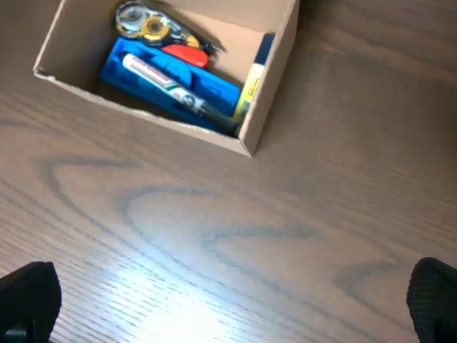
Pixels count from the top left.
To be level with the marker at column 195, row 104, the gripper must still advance 10.6 inches.
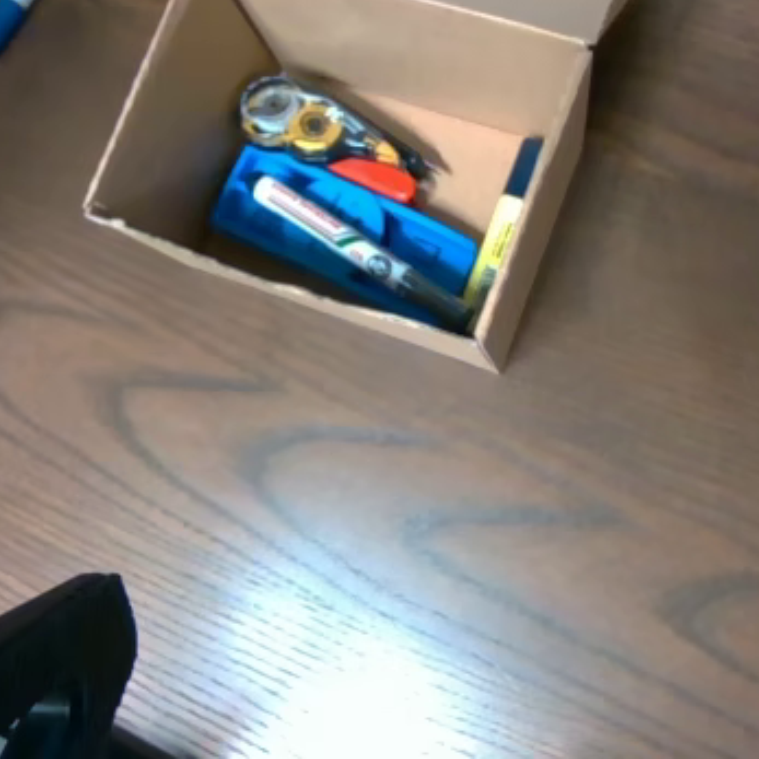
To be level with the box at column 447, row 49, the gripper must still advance 11.8 inches.
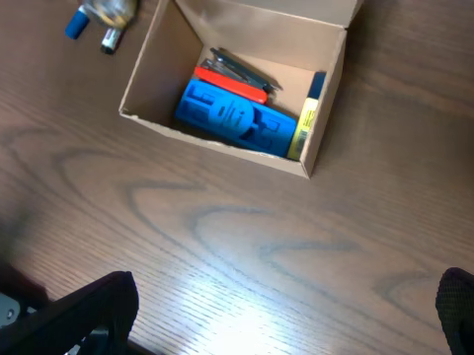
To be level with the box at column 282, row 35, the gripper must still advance 11.7 inches.
